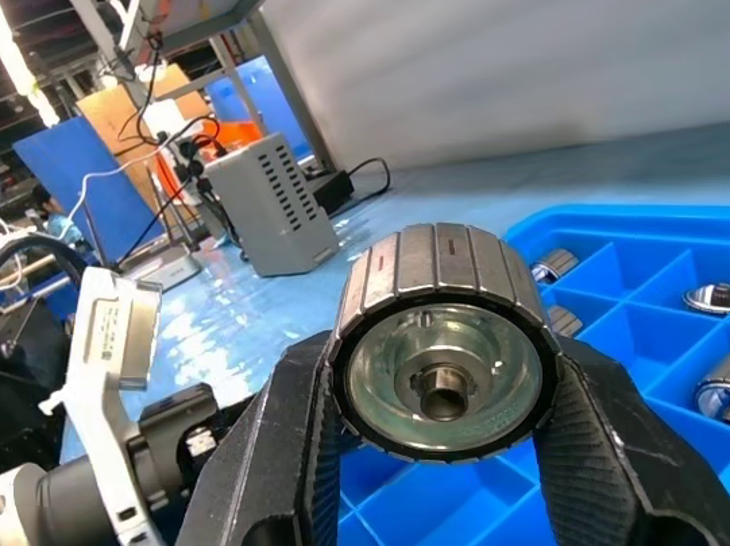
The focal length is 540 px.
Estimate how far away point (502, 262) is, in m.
0.084
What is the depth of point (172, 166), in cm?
107.5
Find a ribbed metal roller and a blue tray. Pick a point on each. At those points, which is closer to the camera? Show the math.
Ribbed metal roller: pixel (441, 357), depth ~ 8.0 cm
Blue tray: pixel (445, 539), depth ~ 22.3 cm
Comparison: 8.0 < 22.3
Answer: ribbed metal roller
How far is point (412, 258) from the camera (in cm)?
8.4
